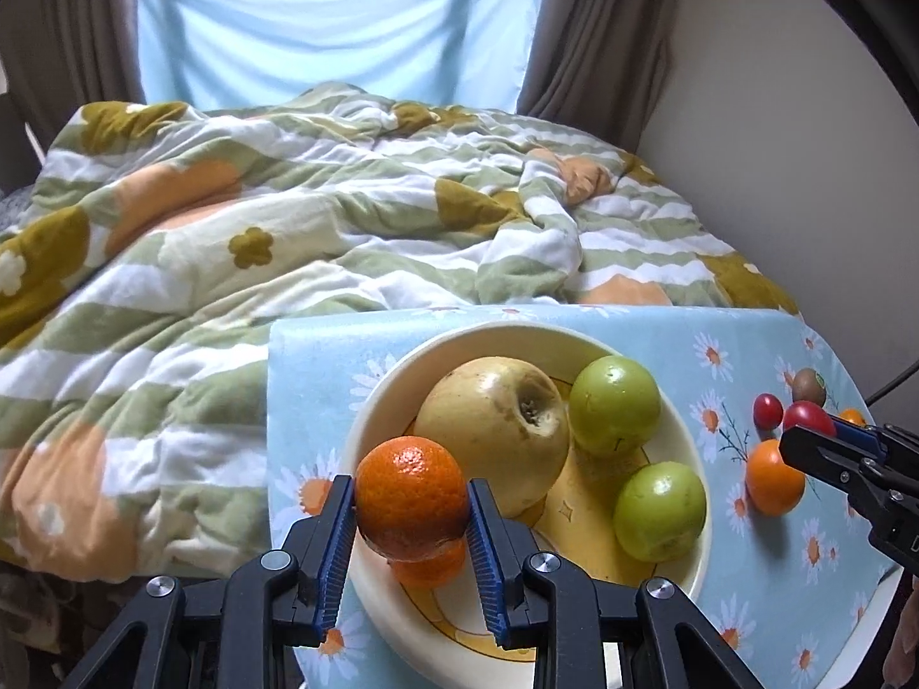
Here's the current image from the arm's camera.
**Width of the large orange at (412, 502) please.**
That'd be about 1.2 inches.

**Can you see whether the white bowl or the large orange at (412, 502) is farther from the camera?**
The white bowl is deeper.

